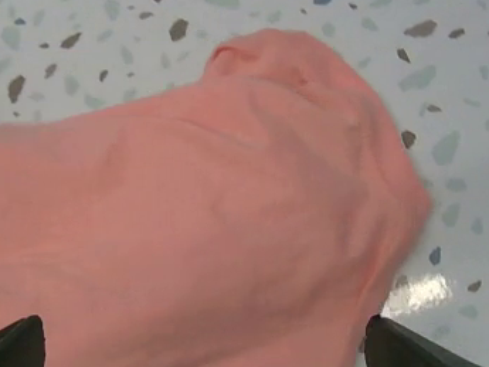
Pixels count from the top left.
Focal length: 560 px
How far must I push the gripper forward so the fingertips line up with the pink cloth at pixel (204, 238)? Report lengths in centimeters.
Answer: around 15.0 centimeters
